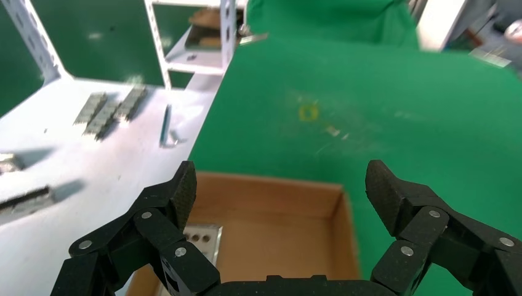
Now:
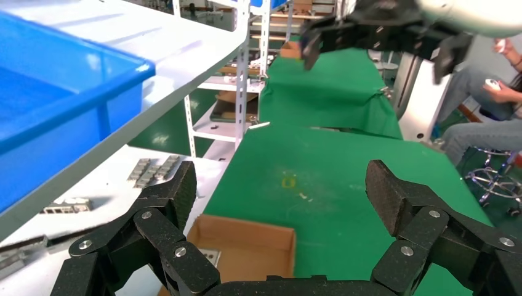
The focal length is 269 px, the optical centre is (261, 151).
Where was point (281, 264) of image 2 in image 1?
[319, 239]
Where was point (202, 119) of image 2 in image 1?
[175, 48]
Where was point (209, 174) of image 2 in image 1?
[189, 112]
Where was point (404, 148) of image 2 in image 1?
[451, 63]
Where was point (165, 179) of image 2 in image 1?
[129, 119]
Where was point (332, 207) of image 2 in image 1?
[378, 145]
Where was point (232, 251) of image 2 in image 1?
[240, 226]
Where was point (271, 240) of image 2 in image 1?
[302, 204]
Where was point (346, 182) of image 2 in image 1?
[388, 109]
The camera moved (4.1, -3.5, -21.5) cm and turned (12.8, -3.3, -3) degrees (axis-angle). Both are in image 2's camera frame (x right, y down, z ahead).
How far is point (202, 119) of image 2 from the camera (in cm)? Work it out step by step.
In image 1: (175, 48)
Lens distortion: small
With the camera's turn undone = (175, 48) rotated by (-12.8, 3.3, 3) degrees = (200, 110)
Shift in y = 110 - 119 = -9 px, too small to triangulate
Estimated depth ≈ 189.1 cm
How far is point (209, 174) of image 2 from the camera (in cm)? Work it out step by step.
In image 1: (189, 112)
Lens distortion: small
With the camera's turn undone = (189, 112) rotated by (-12.8, 3.3, 3) degrees = (206, 169)
Shift in y = 169 - 174 = -5 px, too small to triangulate
Estimated depth ≈ 82.6 cm
